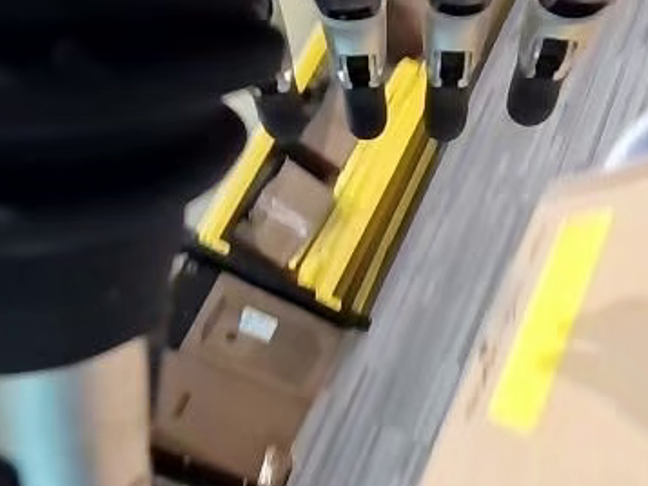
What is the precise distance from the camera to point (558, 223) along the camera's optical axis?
0.301 m

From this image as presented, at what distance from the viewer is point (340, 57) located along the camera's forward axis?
15.7 cm

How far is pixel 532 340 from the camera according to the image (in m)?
0.270

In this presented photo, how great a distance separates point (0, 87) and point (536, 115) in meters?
0.138

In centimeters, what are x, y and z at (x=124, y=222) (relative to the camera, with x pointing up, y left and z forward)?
(0.2, 2.0, 5.7)

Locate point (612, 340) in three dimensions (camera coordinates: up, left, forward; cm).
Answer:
(-4.0, -11.7, 22.9)

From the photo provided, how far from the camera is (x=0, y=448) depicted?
67 millimetres

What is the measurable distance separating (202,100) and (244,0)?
0.011m

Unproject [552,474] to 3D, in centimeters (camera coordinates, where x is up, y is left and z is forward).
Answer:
(-9.0, -8.8, 22.1)

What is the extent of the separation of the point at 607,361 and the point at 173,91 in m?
0.221

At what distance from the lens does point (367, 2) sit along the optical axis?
0.416 feet

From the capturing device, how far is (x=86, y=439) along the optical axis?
7.0 centimetres

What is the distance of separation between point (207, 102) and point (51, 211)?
1.9 centimetres

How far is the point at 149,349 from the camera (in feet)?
0.233

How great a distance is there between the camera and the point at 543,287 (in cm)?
28.3

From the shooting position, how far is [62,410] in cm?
6.6

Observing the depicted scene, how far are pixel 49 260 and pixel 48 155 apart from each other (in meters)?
0.010
